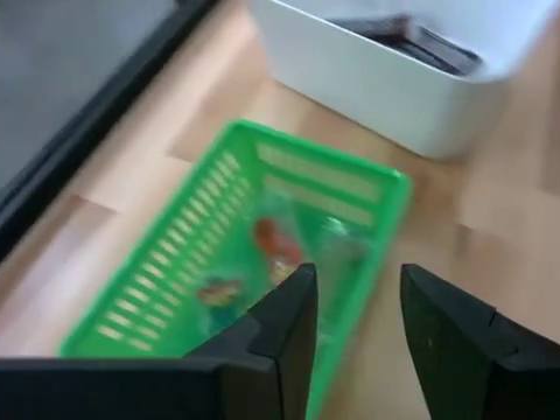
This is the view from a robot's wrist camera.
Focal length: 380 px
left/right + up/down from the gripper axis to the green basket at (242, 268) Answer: left: 6.1 centimeters, down: 5.4 centimeters
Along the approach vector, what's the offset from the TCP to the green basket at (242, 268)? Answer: 10.7 centimeters
